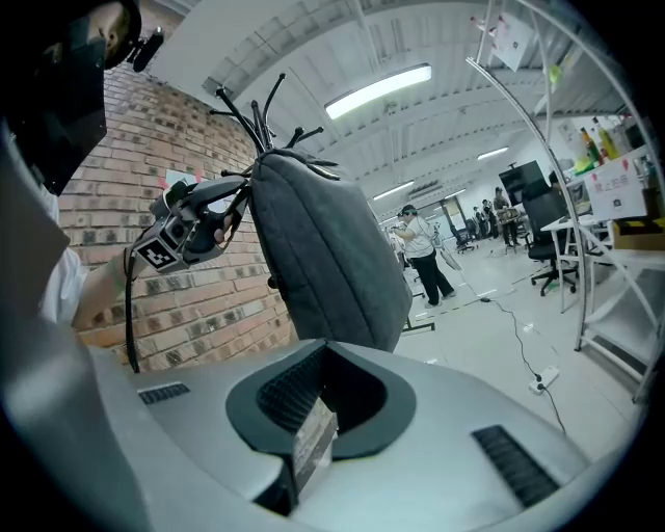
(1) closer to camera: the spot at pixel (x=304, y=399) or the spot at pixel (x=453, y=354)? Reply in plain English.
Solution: The spot at pixel (x=304, y=399) sits closer.
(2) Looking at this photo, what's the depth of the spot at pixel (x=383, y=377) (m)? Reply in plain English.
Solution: Somewhere near 0.062 meters.
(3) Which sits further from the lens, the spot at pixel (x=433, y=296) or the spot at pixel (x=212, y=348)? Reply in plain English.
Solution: It's the spot at pixel (x=433, y=296).
